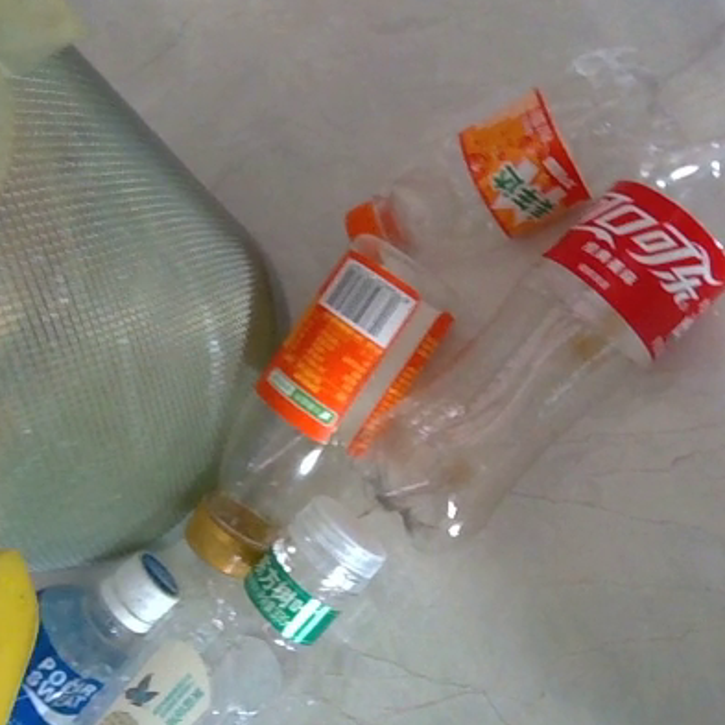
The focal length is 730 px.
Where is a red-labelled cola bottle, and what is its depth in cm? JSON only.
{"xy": [639, 273], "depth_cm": 27.1}
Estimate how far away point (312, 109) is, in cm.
43.8
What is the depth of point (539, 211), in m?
0.326
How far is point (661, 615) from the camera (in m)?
0.279
